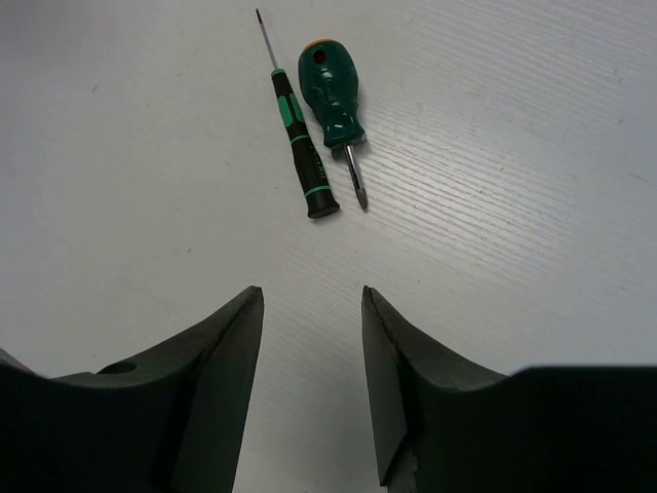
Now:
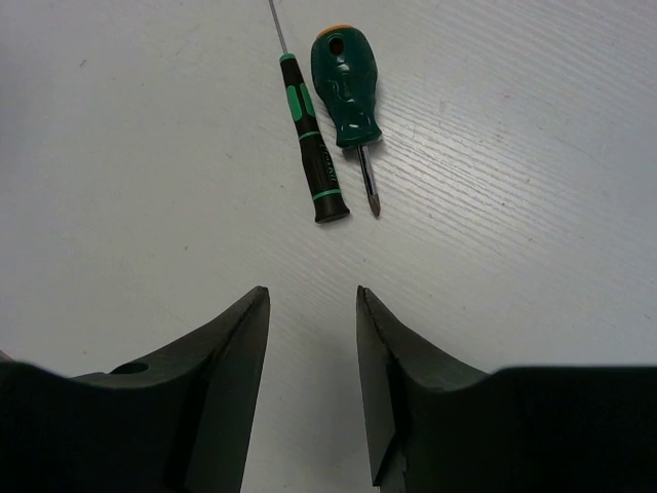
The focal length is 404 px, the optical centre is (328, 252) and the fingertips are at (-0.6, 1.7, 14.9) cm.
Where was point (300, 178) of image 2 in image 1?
[293, 178]
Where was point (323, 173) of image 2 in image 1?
[313, 171]
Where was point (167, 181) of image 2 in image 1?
[171, 189]
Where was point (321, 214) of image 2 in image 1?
[313, 208]
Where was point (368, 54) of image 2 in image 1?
[348, 62]
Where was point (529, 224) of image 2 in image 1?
[506, 208]
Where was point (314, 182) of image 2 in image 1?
[305, 180]
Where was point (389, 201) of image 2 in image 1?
[375, 195]
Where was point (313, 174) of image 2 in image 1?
[304, 173]
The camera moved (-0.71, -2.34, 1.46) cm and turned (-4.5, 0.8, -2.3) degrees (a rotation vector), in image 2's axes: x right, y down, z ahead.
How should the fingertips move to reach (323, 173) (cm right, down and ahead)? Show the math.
Same point in image 1: (313, 171)
Lens distortion: small
With the camera's turn undone = (313, 171) rotated by (4.5, -0.8, 2.3) degrees = (311, 137)
Disparity in y = 137 - 173 = -36 px
Pixels from centre = 137 - 252 = -115 px
Depth = (focal length × move down - pixels from centre × move ahead) / disparity = (404 × (-2.34) - (-115) × 1.46) / (-36) = (-945.36 - (-167.9)) / (-36) = -777.46 / (-36) = 21.6 cm
Right of the camera = (x - centre x) × depth / focal length = (323 - 328) × 21.6 / 404 = -0.3 cm
Down from the camera = (y - centre y) × depth / focal length = (173 - 252) × 21.6 / 404 = -4.2 cm
Offset = (right, down, depth) - fingertips = (-0.3, -4.2, 21.6) - (-0.6, 1.7, 14.9) = (0.3, -5.9, 6.7) cm
Between the fingers? no
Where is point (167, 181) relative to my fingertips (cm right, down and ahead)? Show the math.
Same point in image 1: (171, 189)
Lens distortion: small
With the camera's turn undone = (171, 189) rotated by (4.5, -0.8, 2.3) degrees = (165, 149)
Disparity in y = 149 - 181 = -32 px
Pixels from centre = 149 - 252 = -103 px
Depth = (focal length × move down - pixels from centre × move ahead) / disparity = (404 × (-2.34) - (-103) × 1.46) / (-32) = (-945.36 - (-150.38)) / (-32) = -794.98 / (-32) = 24.8 cm
Right of the camera = (x - centre x) × depth / focal length = (167 - 328) × 24.8 / 404 = -9.9 cm
Down from the camera = (y - centre y) × depth / focal length = (181 - 252) × 24.8 / 404 = -4.4 cm
Offset = (right, down, depth) - fingertips = (-9.9, -4.4, 24.8) - (-0.6, 1.7, 14.9) = (-9.3, -6.1, 9.9) cm
Between the fingers? no
